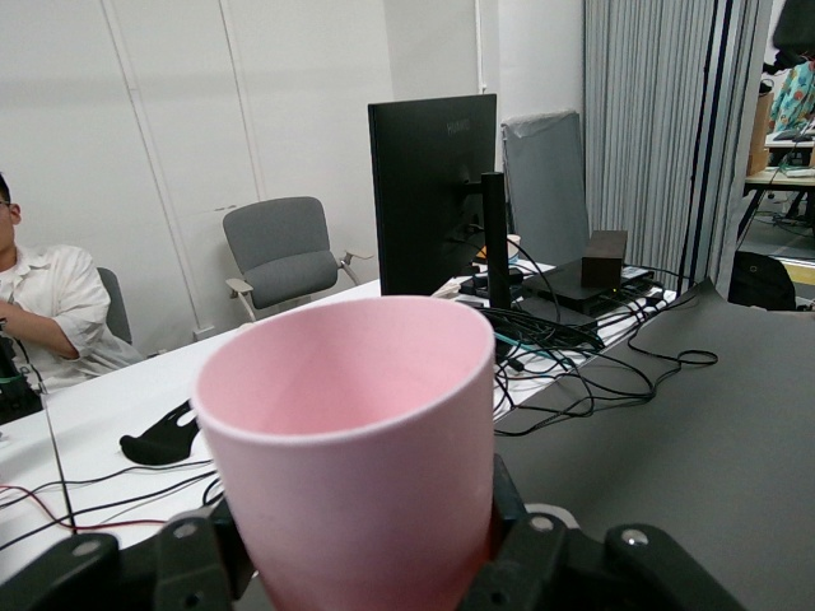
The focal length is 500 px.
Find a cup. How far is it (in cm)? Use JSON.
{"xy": [347, 410], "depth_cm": 15.4}
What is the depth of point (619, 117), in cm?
222.1
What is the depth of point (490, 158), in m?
1.020
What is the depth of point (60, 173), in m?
1.754
